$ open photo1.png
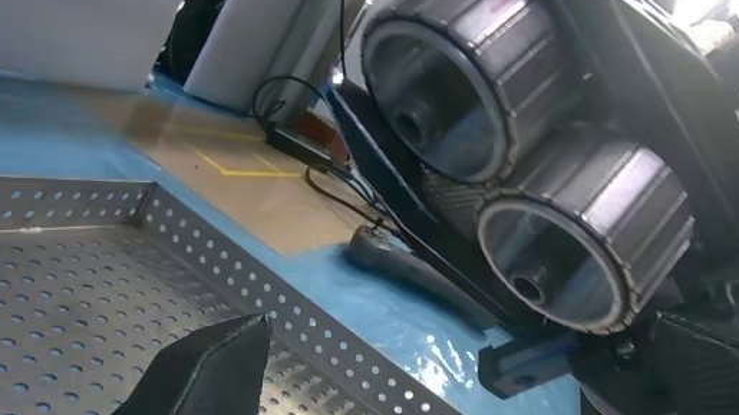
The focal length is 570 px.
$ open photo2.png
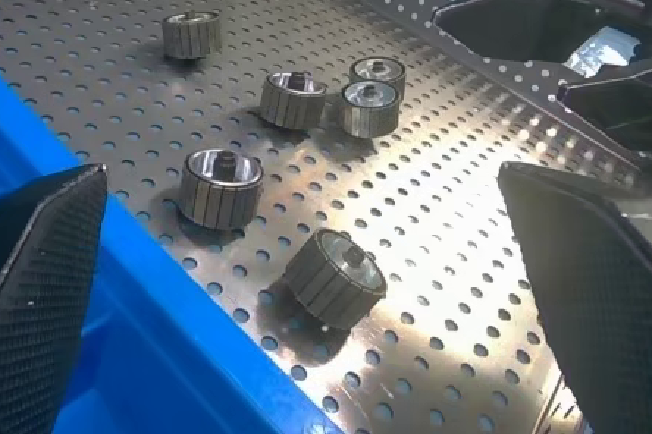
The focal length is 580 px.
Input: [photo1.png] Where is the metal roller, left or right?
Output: right
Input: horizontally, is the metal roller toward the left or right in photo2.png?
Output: left
